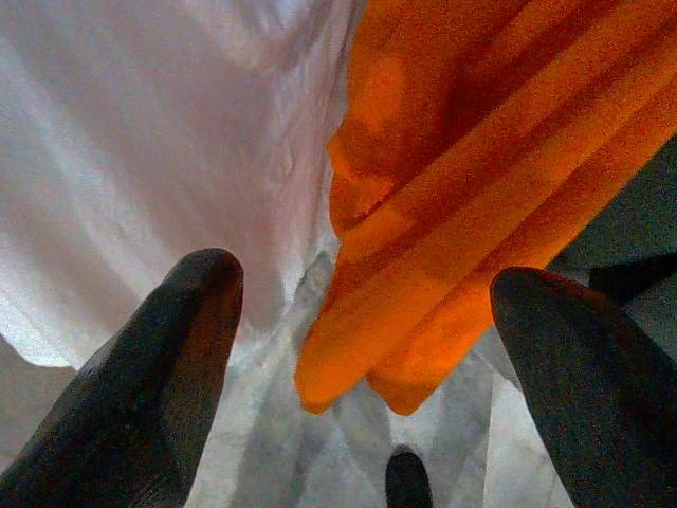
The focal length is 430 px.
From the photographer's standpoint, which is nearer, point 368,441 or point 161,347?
point 161,347

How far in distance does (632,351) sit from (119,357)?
78mm

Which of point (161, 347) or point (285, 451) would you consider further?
point (285, 451)

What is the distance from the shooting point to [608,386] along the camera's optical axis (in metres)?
0.065

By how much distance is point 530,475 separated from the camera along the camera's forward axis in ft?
2.242

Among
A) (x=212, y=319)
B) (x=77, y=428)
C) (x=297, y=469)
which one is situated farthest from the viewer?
(x=297, y=469)

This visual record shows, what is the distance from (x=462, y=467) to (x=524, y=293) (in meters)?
0.674

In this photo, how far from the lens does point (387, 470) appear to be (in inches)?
25.27

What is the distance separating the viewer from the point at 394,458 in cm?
64.7

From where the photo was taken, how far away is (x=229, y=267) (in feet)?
0.302

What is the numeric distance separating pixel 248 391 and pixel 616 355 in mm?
637

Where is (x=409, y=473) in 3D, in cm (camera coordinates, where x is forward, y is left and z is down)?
(63.8, -10.1, 32.7)

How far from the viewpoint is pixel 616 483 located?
0.062 metres

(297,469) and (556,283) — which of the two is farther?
(297,469)

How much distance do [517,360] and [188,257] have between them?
7.4 centimetres

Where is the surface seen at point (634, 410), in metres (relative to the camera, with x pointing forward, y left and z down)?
(0.060, -0.041, 0.022)

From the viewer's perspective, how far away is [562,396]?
7.5 centimetres

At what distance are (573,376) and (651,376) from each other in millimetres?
12

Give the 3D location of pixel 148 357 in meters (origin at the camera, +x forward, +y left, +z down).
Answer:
(0.062, 0.028, 0.015)

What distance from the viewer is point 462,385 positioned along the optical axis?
2.310 ft

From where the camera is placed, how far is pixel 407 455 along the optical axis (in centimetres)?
65.1

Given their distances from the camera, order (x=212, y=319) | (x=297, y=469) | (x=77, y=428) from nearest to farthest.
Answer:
(x=77, y=428)
(x=212, y=319)
(x=297, y=469)
